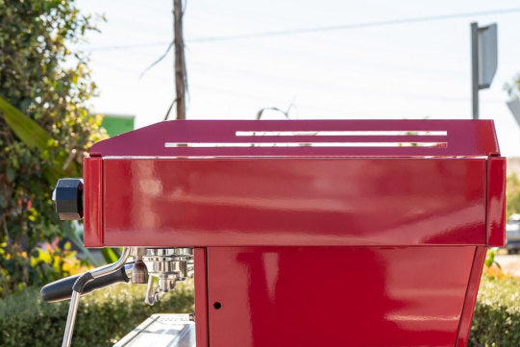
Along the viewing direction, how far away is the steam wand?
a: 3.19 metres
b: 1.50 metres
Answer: b
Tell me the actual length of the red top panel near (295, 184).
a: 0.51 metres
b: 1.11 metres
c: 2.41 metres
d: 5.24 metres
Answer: a
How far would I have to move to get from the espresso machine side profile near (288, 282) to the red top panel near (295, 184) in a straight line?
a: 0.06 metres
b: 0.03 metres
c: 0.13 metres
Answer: c
